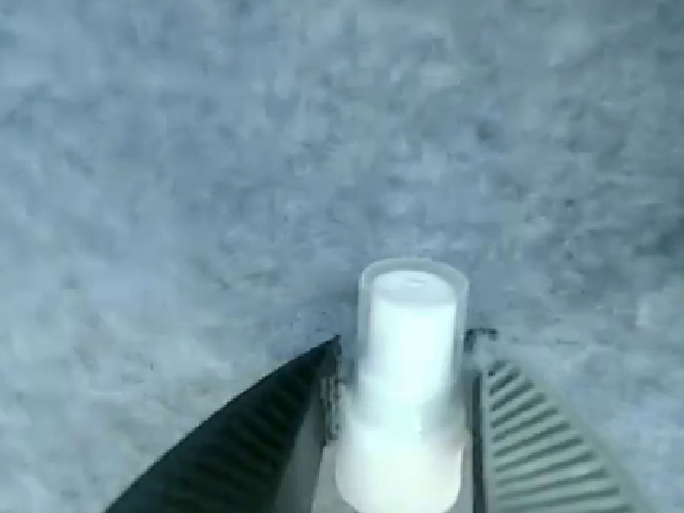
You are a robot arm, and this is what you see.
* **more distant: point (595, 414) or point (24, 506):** Point (24, 506).
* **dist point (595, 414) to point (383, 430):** 43 millimeters.
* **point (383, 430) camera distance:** 119 millimeters.
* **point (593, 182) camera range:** 109 millimeters.
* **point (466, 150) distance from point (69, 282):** 77 millimeters.
